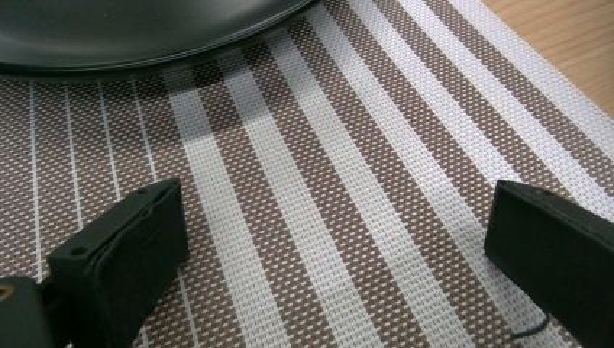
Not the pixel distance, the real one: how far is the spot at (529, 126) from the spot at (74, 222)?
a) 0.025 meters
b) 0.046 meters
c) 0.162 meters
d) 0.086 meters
c
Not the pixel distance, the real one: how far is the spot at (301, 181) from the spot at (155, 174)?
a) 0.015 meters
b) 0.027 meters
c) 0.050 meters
c
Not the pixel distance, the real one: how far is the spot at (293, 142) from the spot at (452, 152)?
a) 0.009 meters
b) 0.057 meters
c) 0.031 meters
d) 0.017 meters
b
